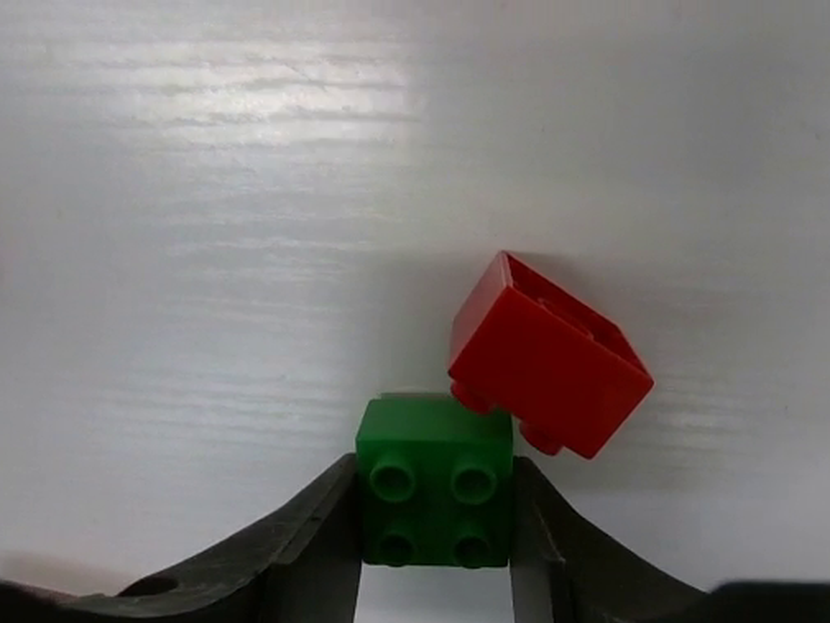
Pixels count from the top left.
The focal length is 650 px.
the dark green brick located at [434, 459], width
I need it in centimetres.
Approximately 3.0 cm.
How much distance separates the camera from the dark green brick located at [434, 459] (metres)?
Approximately 0.129 m.
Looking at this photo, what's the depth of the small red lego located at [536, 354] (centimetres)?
Approximately 11.0 cm.
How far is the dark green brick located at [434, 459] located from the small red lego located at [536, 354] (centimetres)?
Approximately 3.3 cm.
